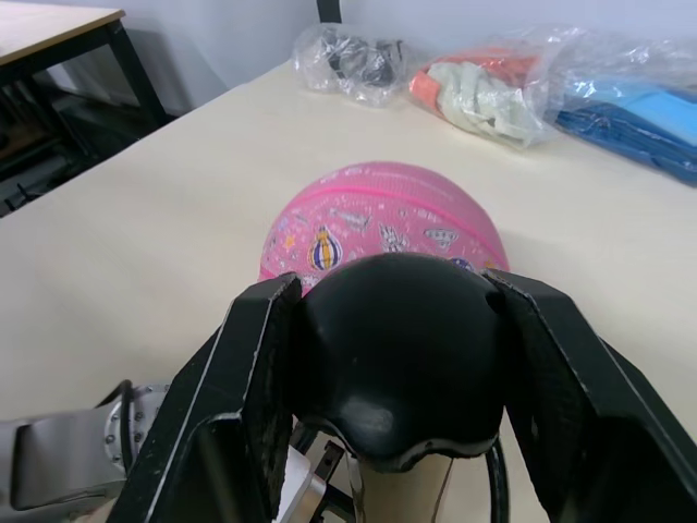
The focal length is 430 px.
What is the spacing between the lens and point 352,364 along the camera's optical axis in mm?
72

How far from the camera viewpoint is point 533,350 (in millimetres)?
72

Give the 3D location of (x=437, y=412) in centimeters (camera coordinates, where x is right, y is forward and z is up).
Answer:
(1.4, 6.7, -2.4)

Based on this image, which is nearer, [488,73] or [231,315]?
[231,315]

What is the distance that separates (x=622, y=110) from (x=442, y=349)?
1.783 ft

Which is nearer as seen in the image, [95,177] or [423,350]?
[423,350]

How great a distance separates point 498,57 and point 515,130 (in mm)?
171

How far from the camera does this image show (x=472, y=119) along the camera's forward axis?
1.818ft

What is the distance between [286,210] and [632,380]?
0.836 feet

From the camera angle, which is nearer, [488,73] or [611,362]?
[611,362]

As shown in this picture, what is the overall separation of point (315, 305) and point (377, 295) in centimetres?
1.2

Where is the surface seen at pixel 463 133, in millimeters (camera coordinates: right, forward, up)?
(157, 582, 171)

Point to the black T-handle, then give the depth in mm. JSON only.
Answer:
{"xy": [398, 354], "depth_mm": 71}

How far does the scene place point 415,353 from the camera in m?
0.071

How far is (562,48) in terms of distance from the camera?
21.95 inches

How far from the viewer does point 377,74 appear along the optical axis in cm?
67.2

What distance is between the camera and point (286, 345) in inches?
3.19

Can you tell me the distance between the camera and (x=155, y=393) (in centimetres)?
26.5
